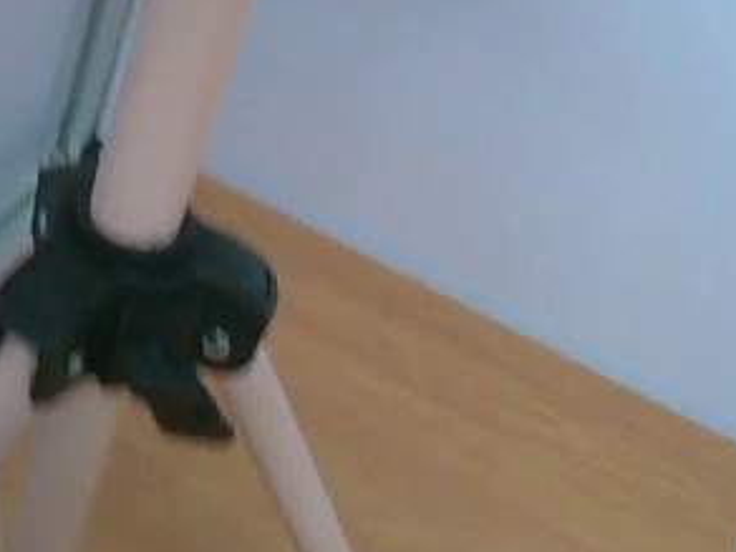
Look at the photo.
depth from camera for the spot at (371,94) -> Around 61.6cm
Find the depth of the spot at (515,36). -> Around 57.2cm
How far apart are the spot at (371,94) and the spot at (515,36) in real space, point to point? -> Around 9.7cm
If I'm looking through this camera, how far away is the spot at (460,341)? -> Around 64.8cm
